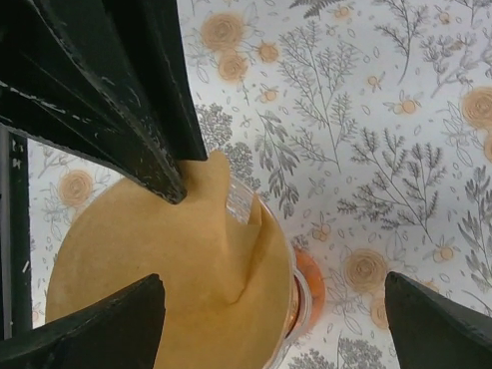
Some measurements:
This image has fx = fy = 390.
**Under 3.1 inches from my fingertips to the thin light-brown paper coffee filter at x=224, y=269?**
Yes.

